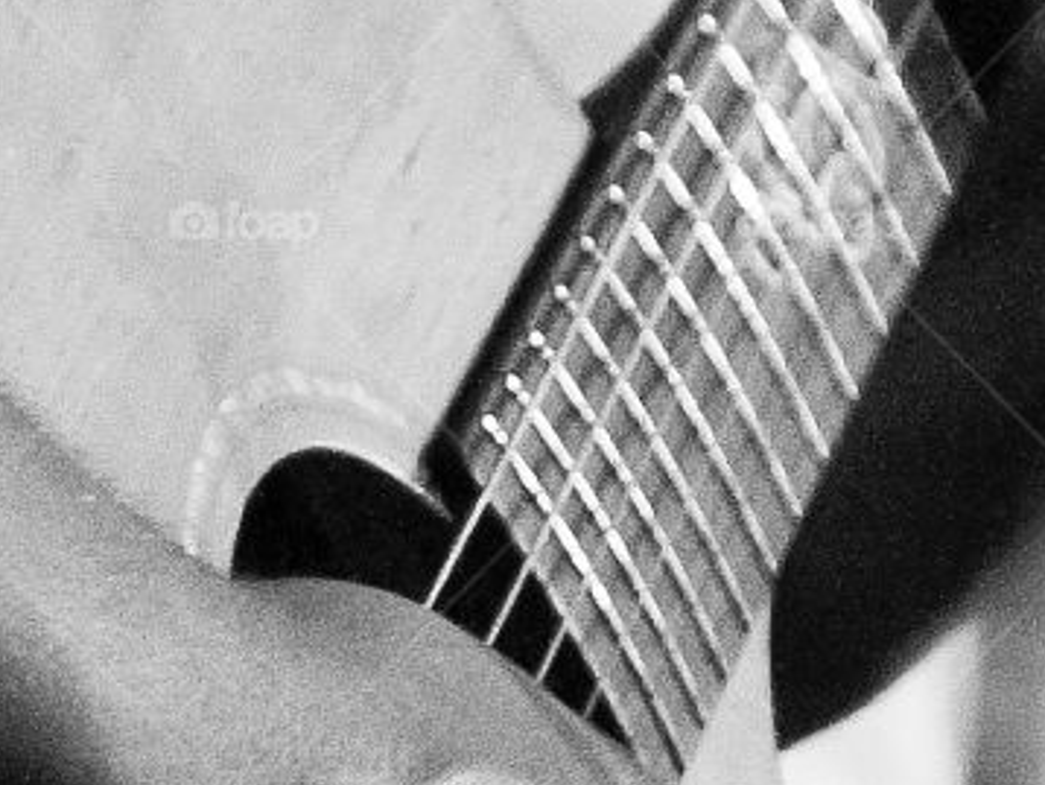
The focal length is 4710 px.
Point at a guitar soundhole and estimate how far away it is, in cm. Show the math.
Pixel: (415, 561)
Edges: (261, 480), (611, 713)
Size in pixels = sqrt((611 - 261)^2 + (713 - 480)^2) = 420 px
Physical size: about 7.9 cm
Depth = focal length * physical size / size in pixels = 4710 * 7.9 / 420 = 88.6 cm
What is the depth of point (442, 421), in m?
0.90
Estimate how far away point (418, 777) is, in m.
0.80
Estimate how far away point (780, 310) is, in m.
0.96
